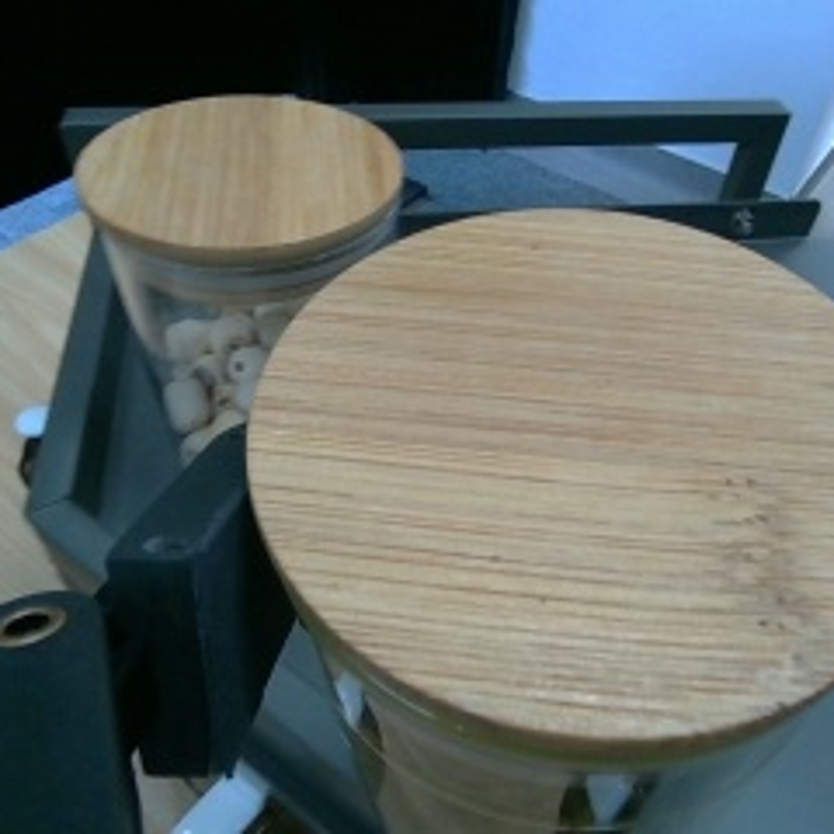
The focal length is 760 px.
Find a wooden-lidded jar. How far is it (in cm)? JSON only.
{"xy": [238, 185], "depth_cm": 15.3}
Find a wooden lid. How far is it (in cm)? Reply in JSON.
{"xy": [595, 460], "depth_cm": 6.1}
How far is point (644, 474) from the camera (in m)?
0.060
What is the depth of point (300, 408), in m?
0.064
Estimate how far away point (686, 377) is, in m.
0.067
